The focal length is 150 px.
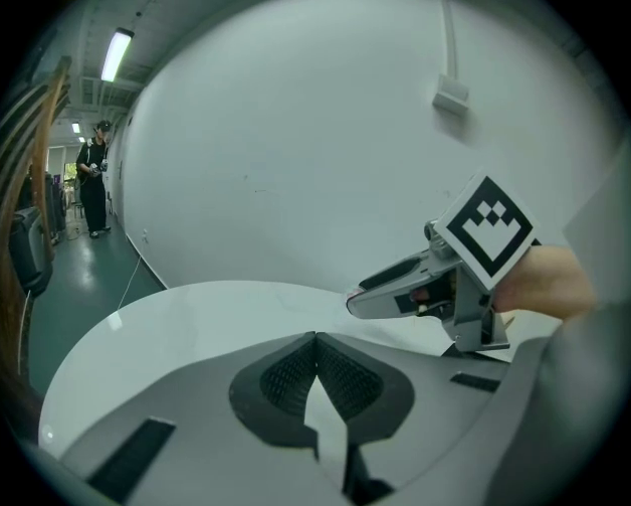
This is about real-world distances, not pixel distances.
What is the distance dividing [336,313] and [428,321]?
0.283 m

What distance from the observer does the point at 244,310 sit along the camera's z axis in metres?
0.240

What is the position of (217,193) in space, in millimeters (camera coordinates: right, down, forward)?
(-380, -233, 510)

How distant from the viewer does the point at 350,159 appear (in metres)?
0.341

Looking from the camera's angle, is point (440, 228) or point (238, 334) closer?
point (440, 228)

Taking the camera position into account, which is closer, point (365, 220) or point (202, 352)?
point (202, 352)

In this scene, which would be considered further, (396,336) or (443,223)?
(396,336)

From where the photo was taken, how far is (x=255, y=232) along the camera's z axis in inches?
19.10

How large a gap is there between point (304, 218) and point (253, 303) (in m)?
0.259

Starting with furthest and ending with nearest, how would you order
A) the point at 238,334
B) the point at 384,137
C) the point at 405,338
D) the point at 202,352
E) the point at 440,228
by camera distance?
1. the point at 384,137
2. the point at 405,338
3. the point at 238,334
4. the point at 202,352
5. the point at 440,228

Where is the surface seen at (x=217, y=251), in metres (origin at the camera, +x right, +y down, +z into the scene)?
(-0.416, -0.005, 0.579)

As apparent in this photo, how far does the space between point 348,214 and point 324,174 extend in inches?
4.87

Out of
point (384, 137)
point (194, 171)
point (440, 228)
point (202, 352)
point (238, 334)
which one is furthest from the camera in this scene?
point (194, 171)

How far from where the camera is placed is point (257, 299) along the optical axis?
0.275 m

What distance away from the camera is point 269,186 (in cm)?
43.0

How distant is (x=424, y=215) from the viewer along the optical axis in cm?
31.5

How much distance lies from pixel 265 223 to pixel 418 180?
44.0 cm

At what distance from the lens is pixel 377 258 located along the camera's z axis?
0.376 meters

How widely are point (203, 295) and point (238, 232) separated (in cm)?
32.2

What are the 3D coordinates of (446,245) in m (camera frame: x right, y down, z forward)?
(0.109, -0.006, 0.103)

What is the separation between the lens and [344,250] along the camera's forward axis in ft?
1.318

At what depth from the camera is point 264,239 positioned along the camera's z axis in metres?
0.479

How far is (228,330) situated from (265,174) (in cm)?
42.7
